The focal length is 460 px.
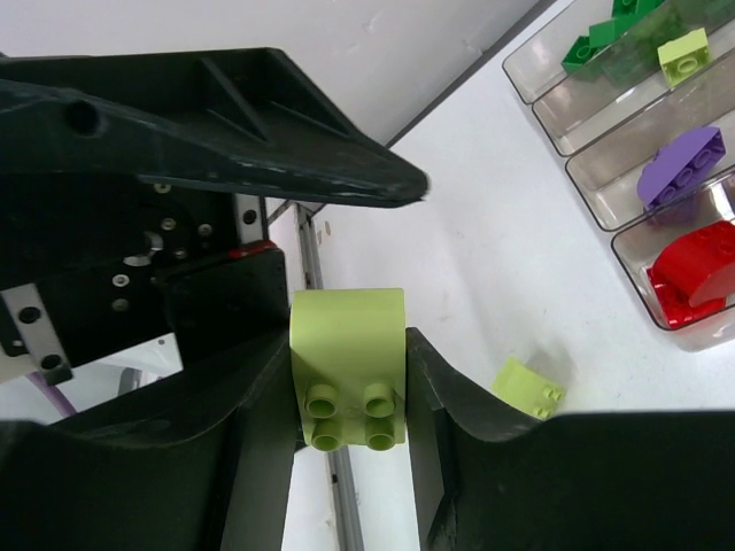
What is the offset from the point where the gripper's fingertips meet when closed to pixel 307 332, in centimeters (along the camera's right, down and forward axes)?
(-1.2, -0.5, -2.6)

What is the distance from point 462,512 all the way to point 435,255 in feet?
1.48

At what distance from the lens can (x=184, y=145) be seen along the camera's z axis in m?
0.10

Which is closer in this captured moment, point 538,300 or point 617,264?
point 617,264

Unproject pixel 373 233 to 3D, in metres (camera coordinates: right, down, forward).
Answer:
(0.005, -0.059, 0.594)

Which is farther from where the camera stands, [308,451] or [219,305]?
[308,451]

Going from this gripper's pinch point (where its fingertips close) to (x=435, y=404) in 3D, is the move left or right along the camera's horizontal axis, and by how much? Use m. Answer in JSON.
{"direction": "right", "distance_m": 0.017}

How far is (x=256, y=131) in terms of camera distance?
11.4cm

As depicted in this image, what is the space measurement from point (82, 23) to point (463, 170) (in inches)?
18.12

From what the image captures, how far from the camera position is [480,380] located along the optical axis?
41.4cm

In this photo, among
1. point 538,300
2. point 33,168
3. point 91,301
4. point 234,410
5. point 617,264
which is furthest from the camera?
point 538,300

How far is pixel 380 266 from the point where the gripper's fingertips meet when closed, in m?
0.41

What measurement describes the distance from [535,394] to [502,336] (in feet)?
0.25

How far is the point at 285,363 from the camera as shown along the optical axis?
11.4cm

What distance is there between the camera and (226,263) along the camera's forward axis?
0.574 ft

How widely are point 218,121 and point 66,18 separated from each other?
1.749 ft

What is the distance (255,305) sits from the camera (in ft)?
0.63

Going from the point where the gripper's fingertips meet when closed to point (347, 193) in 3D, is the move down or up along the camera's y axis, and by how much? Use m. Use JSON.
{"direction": "up", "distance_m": 0.038}

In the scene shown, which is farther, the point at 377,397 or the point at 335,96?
the point at 335,96

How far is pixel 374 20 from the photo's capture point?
1.889 feet

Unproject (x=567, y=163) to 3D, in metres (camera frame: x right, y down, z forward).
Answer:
(0.157, -0.091, 0.356)

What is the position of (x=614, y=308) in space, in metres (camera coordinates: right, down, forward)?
(0.193, 0.023, 0.354)

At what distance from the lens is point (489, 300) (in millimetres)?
437

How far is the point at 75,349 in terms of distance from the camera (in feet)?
0.54

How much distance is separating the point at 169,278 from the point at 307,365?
7.3cm

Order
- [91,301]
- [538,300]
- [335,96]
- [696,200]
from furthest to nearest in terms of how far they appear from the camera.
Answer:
[335,96] > [538,300] > [696,200] > [91,301]

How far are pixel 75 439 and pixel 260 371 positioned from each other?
0.07m
